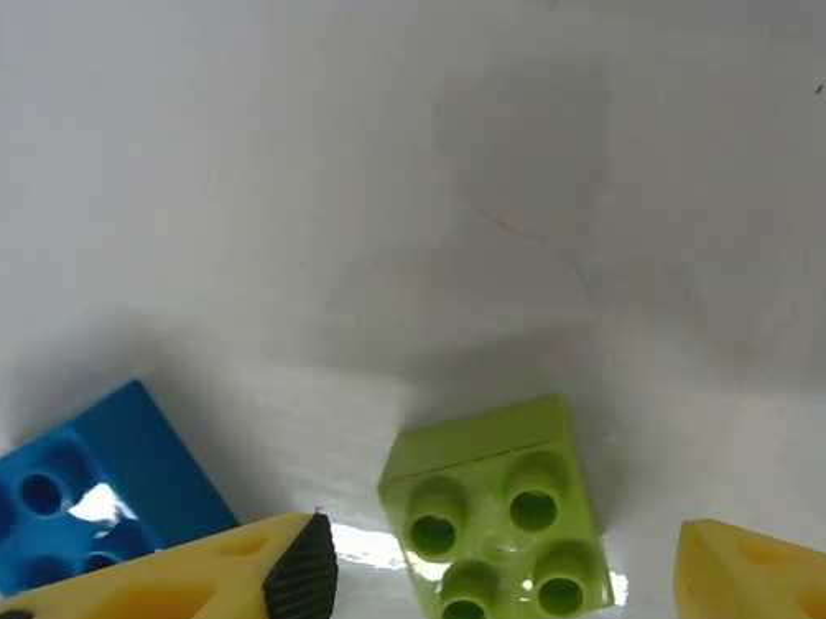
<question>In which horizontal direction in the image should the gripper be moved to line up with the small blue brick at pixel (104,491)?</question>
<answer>Left.</answer>
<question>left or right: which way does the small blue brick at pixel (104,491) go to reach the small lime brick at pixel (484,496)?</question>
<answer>Right.</answer>
